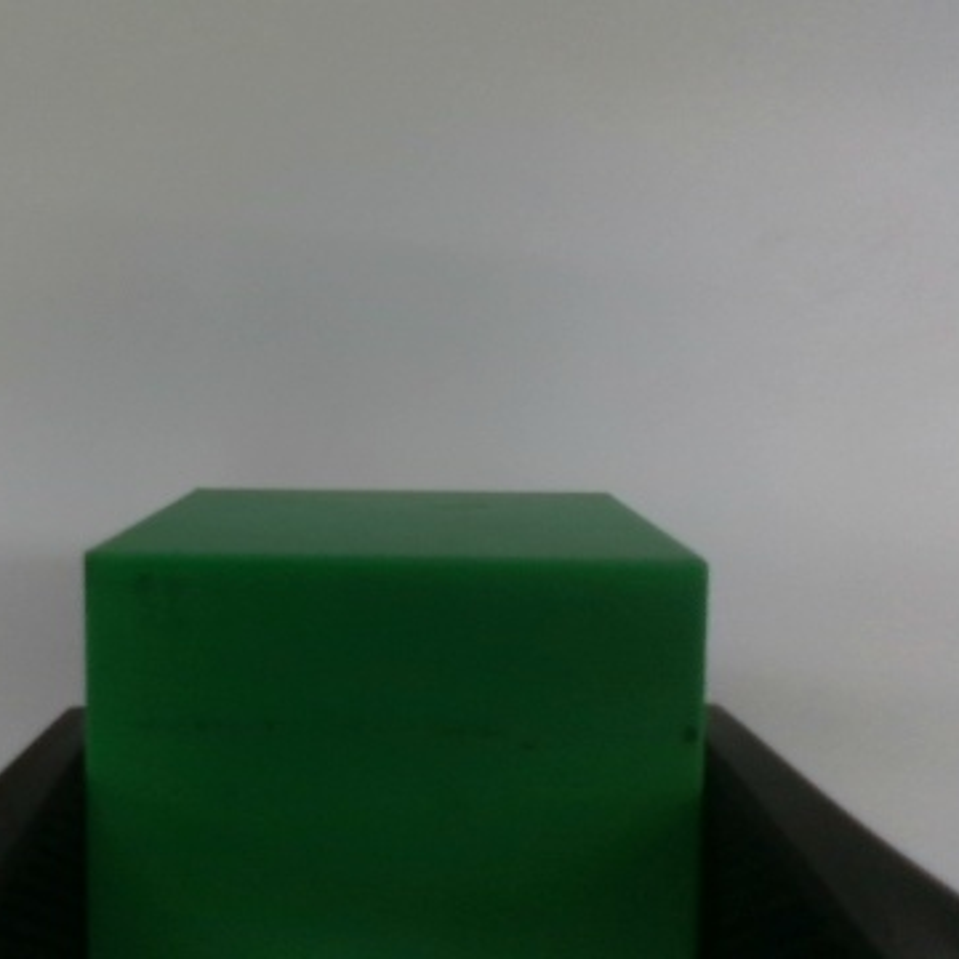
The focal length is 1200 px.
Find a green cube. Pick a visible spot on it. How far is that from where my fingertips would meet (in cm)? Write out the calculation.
Where the fingertips would meet: pixel (407, 811), depth ≈ 11.9 cm
Green cube: pixel (398, 664), depth ≈ 9.9 cm
Ahead = object depth − fingertip depth = 9.9 − 11.9 = -2.0 cm
Right of the fingertips ≈ -0.2 cm
Down from the fingertips ≈ -1.7 cm
Total distance = √(ahead² + right² + down²) = √((-2.0)² + (-0.2)² + (-1.7)²) = 2.6 cm
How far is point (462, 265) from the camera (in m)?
0.258
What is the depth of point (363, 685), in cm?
9.9
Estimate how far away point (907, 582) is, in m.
0.250
